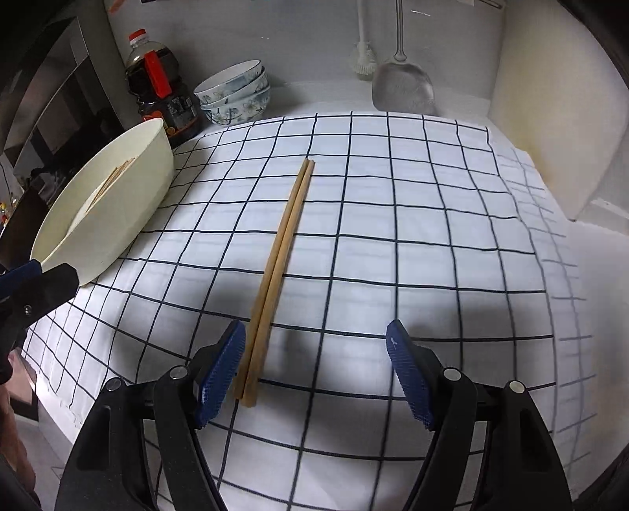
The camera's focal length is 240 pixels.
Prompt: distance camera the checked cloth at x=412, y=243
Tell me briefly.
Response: Estimated at 7 inches.

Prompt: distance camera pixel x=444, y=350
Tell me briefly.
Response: Estimated at 5 inches.

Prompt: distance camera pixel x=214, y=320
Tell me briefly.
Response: Estimated at 7 inches.

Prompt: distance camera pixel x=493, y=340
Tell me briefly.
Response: Estimated at 5 inches.

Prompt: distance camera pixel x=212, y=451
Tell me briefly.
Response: Estimated at 4 inches.

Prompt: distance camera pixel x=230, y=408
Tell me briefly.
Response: Estimated at 5 inches.

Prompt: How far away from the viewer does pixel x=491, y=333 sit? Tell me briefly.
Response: Maybe 5 inches.

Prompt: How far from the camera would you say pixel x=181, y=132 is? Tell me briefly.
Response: 13 inches from the camera.

